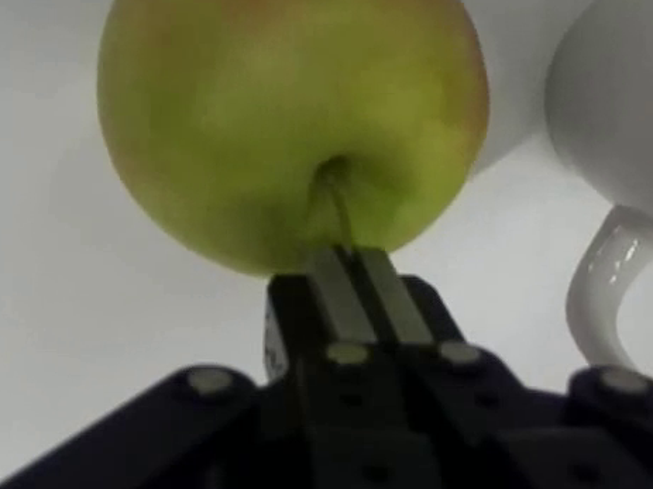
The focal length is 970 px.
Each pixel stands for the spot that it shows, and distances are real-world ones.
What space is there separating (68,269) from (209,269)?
37 mm

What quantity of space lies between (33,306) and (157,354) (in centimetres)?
3.7

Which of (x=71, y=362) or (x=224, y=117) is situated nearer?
(x=224, y=117)

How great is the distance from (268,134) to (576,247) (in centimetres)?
15.4

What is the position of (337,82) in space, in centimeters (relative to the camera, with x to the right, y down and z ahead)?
(0.2, -2.6, 15.7)

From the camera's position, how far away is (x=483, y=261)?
0.924 feet

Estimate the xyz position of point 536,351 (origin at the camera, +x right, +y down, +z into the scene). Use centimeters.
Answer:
(6.0, 3.1, 30.0)

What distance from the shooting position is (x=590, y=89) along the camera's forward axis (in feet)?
0.809

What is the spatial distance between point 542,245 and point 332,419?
0.186 meters

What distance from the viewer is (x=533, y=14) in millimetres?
257

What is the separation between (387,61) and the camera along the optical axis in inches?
6.24

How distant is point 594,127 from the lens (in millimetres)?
244

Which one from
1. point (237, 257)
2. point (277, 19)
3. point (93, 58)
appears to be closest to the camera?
point (277, 19)

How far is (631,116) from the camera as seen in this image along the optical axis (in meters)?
0.229

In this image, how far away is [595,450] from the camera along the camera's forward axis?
10.9 cm

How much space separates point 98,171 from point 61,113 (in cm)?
1.8

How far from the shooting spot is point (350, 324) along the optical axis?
0.452 feet

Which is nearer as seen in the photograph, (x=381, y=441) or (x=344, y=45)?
(x=381, y=441)

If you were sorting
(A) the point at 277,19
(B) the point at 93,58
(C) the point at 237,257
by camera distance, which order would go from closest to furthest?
(A) the point at 277,19, (C) the point at 237,257, (B) the point at 93,58

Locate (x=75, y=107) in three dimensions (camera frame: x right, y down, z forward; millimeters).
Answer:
(-60, -33, 226)

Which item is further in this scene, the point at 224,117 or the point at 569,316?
the point at 569,316

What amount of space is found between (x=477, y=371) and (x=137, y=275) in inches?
5.40

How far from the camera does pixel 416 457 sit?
0.101m
